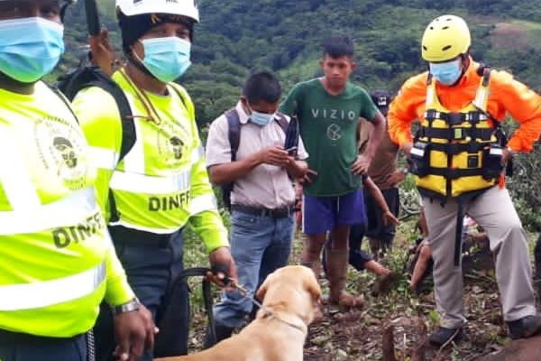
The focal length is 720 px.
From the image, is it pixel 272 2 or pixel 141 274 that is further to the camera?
pixel 272 2

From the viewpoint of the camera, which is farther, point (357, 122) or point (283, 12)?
point (283, 12)

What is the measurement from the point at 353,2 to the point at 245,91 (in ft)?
185

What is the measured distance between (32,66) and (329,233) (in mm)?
4118

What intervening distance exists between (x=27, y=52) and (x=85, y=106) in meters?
0.52

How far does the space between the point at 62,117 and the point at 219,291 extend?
4372 millimetres

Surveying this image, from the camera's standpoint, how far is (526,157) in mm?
8867

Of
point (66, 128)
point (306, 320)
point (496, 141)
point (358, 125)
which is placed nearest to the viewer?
point (66, 128)

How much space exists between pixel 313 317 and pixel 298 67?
48325 millimetres

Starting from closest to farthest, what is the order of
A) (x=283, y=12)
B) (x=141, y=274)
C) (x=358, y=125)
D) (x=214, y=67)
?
1. (x=141, y=274)
2. (x=358, y=125)
3. (x=214, y=67)
4. (x=283, y=12)

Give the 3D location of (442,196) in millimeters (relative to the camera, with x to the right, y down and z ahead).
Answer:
(1097, 101, 4590)

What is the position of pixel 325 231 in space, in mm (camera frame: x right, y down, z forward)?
(429, 400, 5645)

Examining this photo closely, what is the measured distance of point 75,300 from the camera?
2.13 m

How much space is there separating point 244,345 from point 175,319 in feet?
1.14

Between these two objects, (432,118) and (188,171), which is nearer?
(188,171)

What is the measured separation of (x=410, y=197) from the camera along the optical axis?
1087 cm

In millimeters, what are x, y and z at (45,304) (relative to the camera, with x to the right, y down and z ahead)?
(-634, 349, 2025)

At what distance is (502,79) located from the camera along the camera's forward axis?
174 inches

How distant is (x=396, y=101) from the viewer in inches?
200

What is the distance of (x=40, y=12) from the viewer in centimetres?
218

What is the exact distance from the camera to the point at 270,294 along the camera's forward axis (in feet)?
11.7

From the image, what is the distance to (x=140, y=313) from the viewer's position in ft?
8.27

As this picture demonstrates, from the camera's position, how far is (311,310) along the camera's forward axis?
361 cm
